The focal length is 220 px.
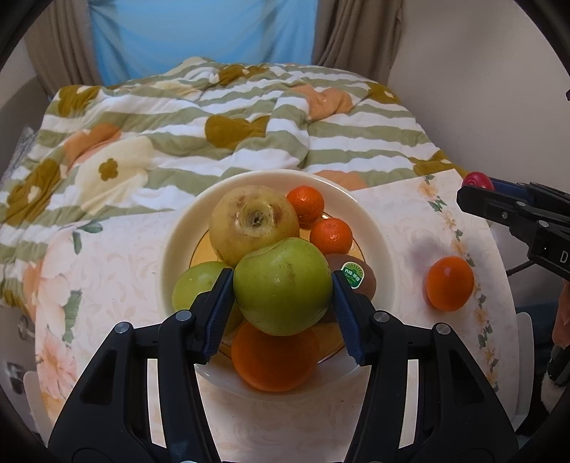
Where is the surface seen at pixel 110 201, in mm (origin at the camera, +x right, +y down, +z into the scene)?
(-445, -42, 435)

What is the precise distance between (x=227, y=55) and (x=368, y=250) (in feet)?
4.30

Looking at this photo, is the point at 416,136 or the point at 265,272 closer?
the point at 265,272

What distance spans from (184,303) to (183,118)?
0.60 meters

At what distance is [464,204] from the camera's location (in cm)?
10.7

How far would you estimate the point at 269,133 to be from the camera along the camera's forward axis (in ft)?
1.59

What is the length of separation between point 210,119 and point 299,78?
1.519 feet

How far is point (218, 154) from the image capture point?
529 mm

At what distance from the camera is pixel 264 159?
445mm

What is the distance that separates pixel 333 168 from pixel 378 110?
0.42 metres

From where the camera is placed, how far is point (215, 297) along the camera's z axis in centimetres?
8.7

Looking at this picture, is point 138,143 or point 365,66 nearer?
point 138,143

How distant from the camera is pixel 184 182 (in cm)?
46.4

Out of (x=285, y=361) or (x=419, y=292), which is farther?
(x=419, y=292)

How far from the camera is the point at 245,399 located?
0.13 m

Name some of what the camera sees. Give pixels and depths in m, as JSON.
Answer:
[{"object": "cream bowl", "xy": [370, 228], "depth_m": 0.193}, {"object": "yellow pear", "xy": [253, 222], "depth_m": 0.149}, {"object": "green apple", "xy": [282, 286], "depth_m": 0.092}, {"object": "sticker", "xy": [356, 276], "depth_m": 0.147}, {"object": "orange", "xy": [274, 359], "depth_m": 0.112}]

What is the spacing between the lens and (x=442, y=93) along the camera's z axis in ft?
2.11

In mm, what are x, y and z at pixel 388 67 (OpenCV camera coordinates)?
(598, -862, 935)
